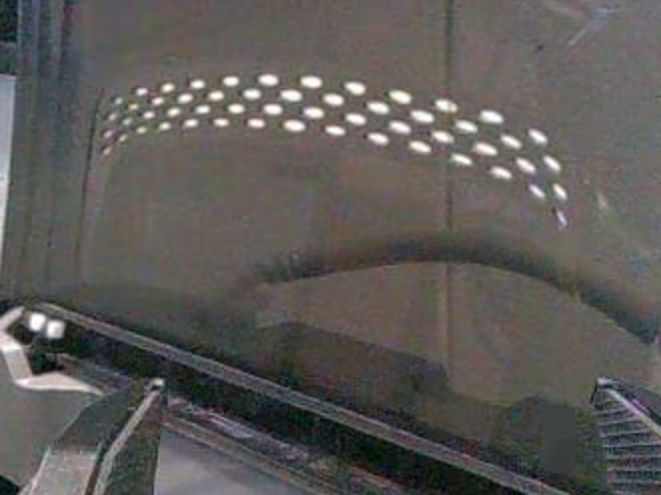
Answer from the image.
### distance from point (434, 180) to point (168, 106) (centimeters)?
16 cm or so.

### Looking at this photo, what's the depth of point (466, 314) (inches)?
About 13 in.

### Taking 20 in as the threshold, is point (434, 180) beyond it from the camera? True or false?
false

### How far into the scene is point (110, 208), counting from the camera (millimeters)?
It's about 442 mm away.

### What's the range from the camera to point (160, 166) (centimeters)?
Its depth is about 42 cm.

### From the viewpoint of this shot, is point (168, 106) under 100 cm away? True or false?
true

